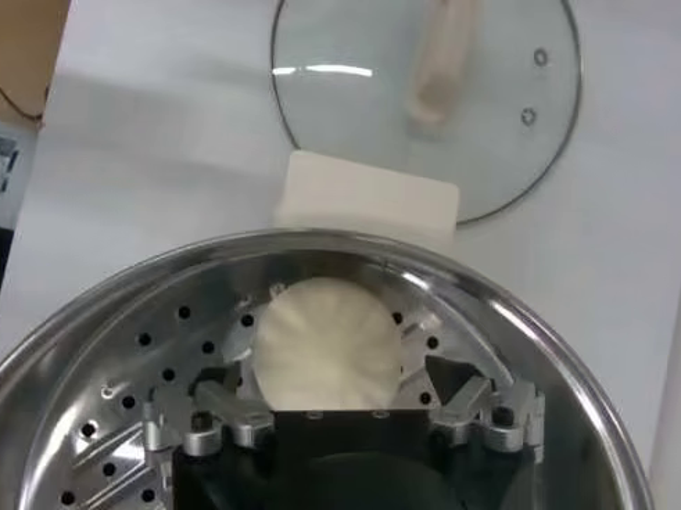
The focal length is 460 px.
Tell me: the surface at (561, 203) or the surface at (176, 293), which is nearer the camera? Answer in a sentence.
From the camera's viewpoint, the closer of the surface at (561, 203) and the surface at (176, 293) is the surface at (176, 293).
Nearer to camera: the surface at (67, 182), or the surface at (633, 103)? Answer in a sentence.
Measured from the camera, the closer of the surface at (67, 182) and the surface at (633, 103) is the surface at (67, 182).
The surface at (322, 125) or the surface at (432, 431): which one is nearer the camera? Answer in a sentence.
For the surface at (322, 125) versus the surface at (432, 431), closer to the camera is the surface at (432, 431).
What depth would a depth sensor at the camera report for the surface at (298, 107)? Answer in a sentence.
Relative to the camera, the surface at (298, 107) sits at a depth of 0.395 m.
